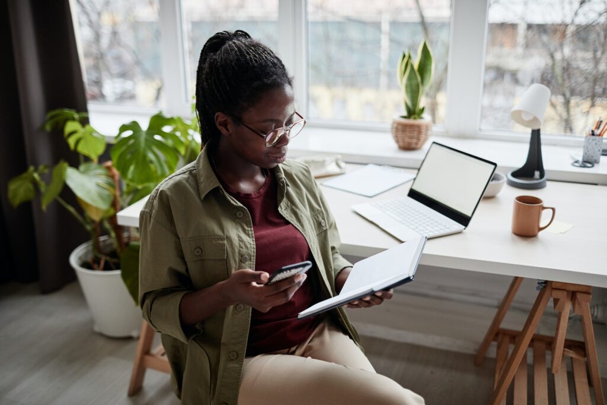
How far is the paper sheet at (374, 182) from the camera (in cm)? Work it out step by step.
Edge pixels: (322, 184), (415, 174)
Physical size ≈ 31.4 cm
Size in the image = √((415 − 322)² + (184 − 174)²) = 94 px
Focal length ≈ 580 px
Depth = focal length × physical size ÷ size in the image = 580 × 31.4 ÷ 94 = 193.7 cm
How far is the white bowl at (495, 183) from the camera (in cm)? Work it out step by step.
Edge pixels: (501, 173), (489, 198)
Physical size ≈ 8.7 cm
Size in the image = √((501 − 489)² + (198 − 173)²) = 28 px
Depth = focal length × physical size ÷ size in the image = 580 × 8.7 ÷ 28 = 180.2 cm
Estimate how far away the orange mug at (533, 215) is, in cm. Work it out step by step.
Edge pixels: (512, 216), (555, 216)
Physical size ≈ 11.2 cm
Size in the image = 555 − 512 = 43 px
Depth = focal length × physical size ÷ size in the image = 580 × 11.2 ÷ 43 = 151.1 cm
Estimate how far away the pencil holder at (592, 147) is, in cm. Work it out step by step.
Edge pixels: (594, 135), (590, 163)
Physical size ≈ 9.6 cm
Size in the image = √((594 − 590)² + (163 − 135)²) = 28 px
Depth = focal length × physical size ÷ size in the image = 580 × 9.6 ÷ 28 = 198.9 cm
